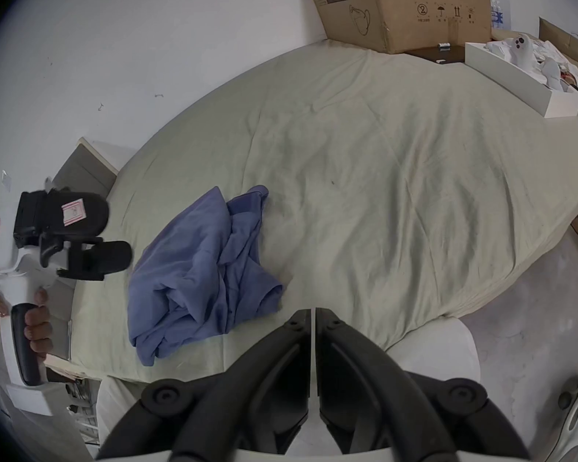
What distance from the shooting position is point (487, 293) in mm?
127

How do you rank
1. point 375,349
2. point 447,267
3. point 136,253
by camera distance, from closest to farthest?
point 375,349
point 447,267
point 136,253

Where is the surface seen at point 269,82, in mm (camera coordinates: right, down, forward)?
(-73, -471, 554)

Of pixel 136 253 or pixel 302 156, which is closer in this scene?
pixel 302 156

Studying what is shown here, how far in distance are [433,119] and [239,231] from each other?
32.1 centimetres

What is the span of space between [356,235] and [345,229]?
0.014m

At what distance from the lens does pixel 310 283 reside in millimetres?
197

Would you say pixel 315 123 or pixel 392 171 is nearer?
pixel 392 171

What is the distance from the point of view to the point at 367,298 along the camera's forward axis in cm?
16.7

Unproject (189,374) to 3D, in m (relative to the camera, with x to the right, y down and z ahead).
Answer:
(-0.127, 0.176, 0.200)

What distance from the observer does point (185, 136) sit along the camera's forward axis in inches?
23.72

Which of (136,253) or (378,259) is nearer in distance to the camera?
(378,259)

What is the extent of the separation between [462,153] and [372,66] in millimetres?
377

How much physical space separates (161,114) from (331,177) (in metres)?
1.180

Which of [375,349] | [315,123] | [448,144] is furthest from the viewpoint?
[315,123]

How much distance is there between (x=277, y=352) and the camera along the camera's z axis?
0.071 meters

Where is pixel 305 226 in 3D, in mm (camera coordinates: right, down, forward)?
(18, -5, 231)

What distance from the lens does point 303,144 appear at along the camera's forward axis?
1.010 feet

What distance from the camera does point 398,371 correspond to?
0.169 feet

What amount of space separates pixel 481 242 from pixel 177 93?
1296mm

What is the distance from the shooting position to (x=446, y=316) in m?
0.138

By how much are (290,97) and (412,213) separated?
0.404 meters

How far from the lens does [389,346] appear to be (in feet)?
0.474
